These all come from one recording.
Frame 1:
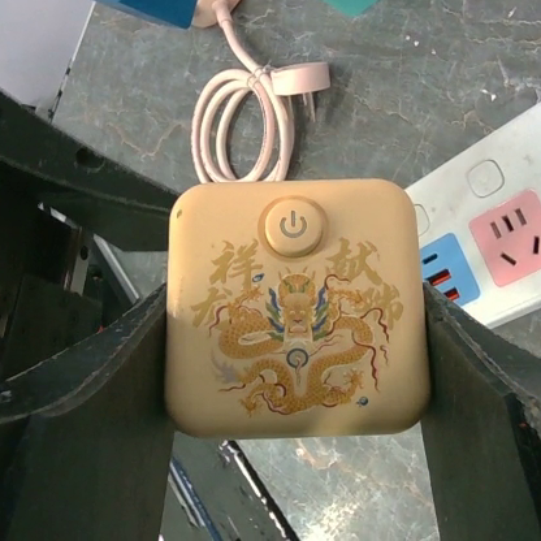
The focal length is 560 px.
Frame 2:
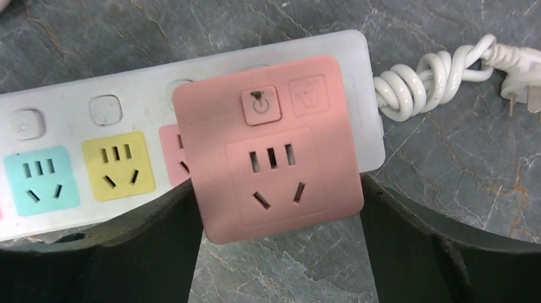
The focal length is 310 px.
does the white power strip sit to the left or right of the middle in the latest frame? Left.
